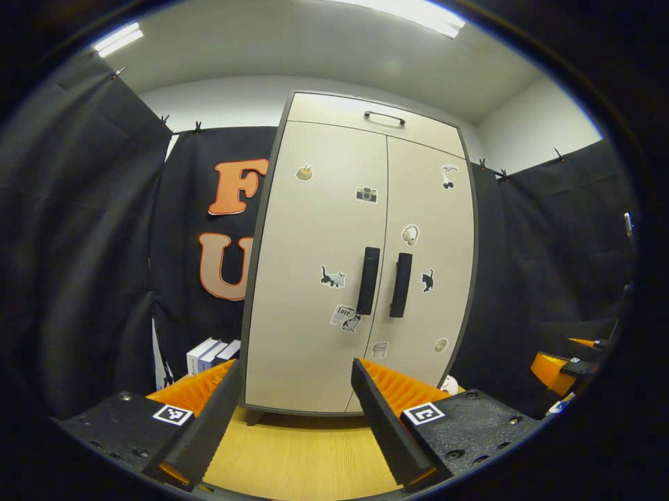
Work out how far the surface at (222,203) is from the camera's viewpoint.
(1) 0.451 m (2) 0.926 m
2
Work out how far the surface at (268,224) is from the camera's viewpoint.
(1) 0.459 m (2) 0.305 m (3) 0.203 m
1
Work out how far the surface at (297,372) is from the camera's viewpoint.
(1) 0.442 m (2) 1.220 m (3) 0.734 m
1
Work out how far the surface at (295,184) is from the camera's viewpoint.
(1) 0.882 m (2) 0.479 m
2
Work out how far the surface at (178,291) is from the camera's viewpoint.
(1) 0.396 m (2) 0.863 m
2
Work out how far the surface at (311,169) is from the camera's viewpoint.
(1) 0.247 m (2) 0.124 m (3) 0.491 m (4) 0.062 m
3
